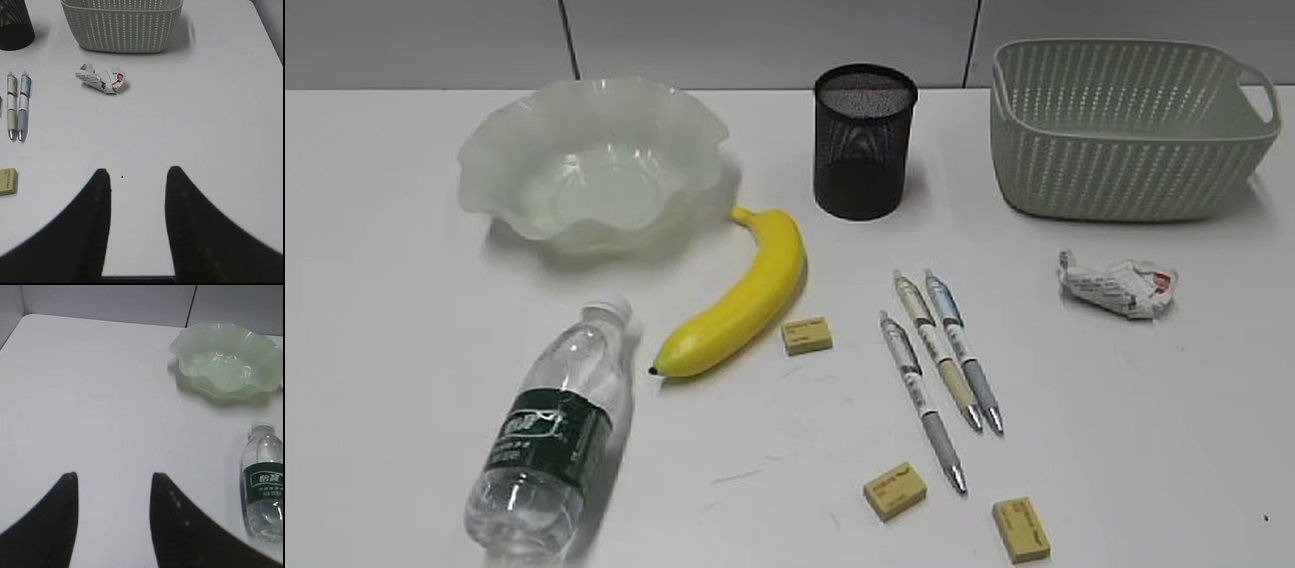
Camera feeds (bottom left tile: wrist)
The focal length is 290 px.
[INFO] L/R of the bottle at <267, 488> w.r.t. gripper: right
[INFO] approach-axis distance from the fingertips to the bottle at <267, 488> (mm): 194
